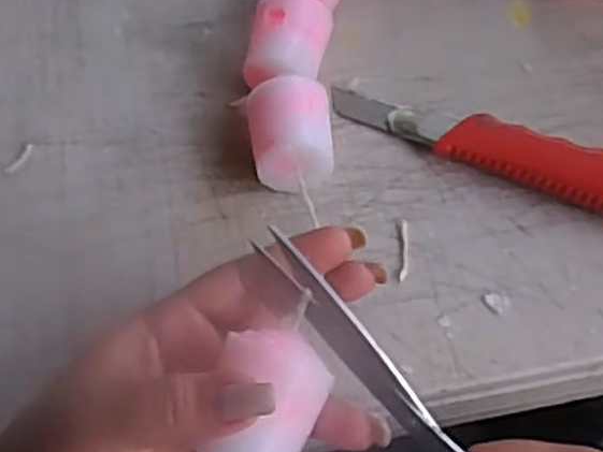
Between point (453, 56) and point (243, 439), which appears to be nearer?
point (243, 439)

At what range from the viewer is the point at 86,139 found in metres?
0.385

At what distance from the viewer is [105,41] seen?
41.8 centimetres

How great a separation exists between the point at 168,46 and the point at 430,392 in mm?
221

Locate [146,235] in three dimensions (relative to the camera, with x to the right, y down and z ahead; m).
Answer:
(-0.069, 0.004, 0.358)

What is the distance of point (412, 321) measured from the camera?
13.48 inches

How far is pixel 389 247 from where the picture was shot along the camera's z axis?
357 millimetres

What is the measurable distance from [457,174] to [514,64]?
76 millimetres

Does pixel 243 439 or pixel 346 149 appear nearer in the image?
pixel 243 439

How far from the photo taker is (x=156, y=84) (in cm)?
40.3

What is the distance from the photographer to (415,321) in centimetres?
34.2

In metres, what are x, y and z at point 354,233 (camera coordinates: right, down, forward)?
(0.019, 0.003, 0.287)

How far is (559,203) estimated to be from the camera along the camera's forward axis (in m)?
0.368

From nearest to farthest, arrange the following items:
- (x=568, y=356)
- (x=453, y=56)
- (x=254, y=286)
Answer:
(x=254, y=286), (x=568, y=356), (x=453, y=56)

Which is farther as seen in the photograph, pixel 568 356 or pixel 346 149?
pixel 346 149

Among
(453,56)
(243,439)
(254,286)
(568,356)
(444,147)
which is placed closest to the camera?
(243,439)

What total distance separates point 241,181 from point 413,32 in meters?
0.128

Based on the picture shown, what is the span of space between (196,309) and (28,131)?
0.159m

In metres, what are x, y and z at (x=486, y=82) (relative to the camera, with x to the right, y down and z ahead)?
(0.093, -0.073, 0.404)

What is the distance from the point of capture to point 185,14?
42.6cm

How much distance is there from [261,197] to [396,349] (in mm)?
93

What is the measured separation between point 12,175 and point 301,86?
14.2 cm

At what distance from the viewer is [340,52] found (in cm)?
41.1
